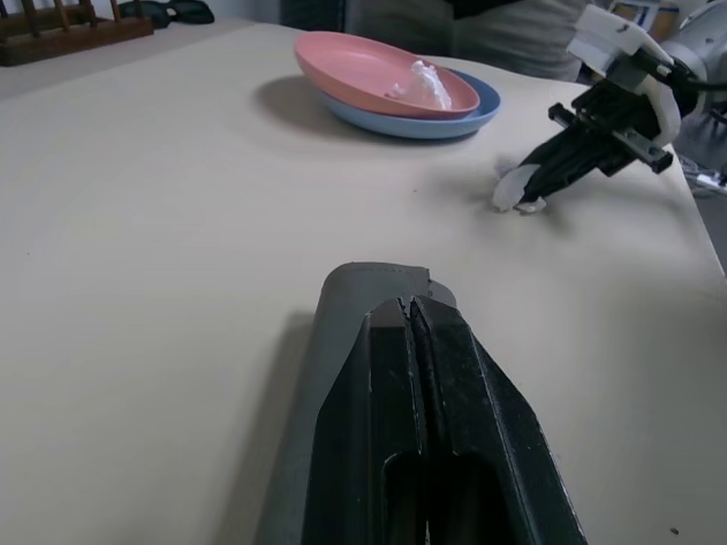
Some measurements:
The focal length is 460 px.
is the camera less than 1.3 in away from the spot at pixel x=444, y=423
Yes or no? No
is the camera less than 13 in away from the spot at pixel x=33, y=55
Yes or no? No
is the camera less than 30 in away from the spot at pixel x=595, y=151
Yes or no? Yes
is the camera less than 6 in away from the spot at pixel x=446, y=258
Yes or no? No
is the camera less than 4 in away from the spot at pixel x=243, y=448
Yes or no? No
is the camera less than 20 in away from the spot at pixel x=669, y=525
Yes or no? Yes
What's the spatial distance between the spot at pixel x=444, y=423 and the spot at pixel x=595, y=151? 12.6 in
